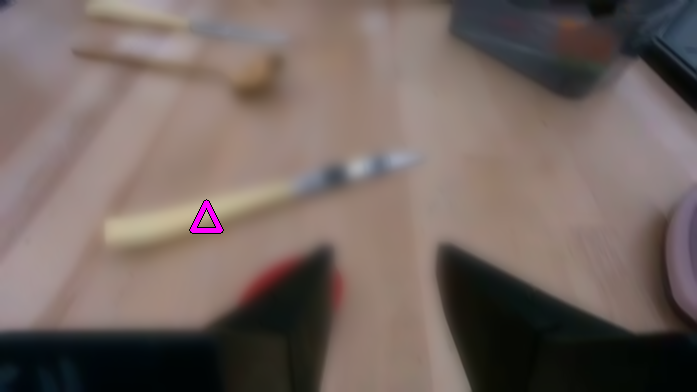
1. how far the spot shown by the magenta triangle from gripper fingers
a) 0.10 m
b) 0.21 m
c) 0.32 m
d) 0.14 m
d)
